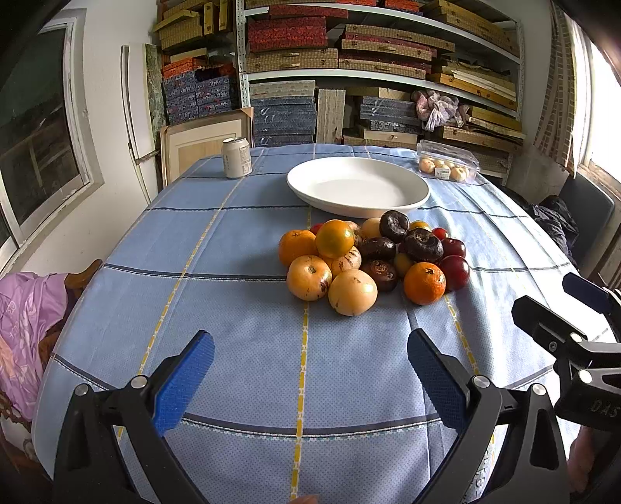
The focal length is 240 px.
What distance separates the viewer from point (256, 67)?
1.007 metres

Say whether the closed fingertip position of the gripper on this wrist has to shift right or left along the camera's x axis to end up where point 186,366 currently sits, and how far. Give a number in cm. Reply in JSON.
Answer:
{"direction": "left", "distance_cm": 5.0}

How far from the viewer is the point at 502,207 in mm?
417

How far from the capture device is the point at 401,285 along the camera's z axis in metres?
0.254

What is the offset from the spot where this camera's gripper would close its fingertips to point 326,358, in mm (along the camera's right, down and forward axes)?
(13, 46, 64)

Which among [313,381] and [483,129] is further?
[483,129]

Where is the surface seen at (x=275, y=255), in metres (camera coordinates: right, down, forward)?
(-0.045, -0.011, 0.298)

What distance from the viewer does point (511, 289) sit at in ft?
0.783

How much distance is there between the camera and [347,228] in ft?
0.762

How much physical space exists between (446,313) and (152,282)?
1.152 ft

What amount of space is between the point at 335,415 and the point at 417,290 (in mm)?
140

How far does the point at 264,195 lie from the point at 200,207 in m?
0.124

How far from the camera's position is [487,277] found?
0.257 m

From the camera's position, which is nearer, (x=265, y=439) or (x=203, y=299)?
(x=265, y=439)

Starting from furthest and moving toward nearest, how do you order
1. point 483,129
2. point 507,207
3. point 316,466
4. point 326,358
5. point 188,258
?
1. point 483,129
2. point 507,207
3. point 188,258
4. point 326,358
5. point 316,466

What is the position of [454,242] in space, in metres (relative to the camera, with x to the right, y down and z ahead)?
(0.179, -0.027, 0.260)

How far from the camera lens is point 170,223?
35.7 cm

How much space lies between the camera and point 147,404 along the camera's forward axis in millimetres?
54

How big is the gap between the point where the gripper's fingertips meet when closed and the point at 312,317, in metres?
0.098

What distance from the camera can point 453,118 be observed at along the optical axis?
1.066 metres

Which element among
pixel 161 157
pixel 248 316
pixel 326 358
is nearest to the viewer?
pixel 326 358

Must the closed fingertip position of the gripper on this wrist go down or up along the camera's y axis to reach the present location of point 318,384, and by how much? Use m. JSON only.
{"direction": "down", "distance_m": 0.063}

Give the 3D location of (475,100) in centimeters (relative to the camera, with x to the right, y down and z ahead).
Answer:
(105.8, -105.9, 98.6)

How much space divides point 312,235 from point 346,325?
0.343ft

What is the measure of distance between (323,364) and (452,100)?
1659 millimetres

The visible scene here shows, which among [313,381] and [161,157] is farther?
[161,157]

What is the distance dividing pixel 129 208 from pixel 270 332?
57.09 inches
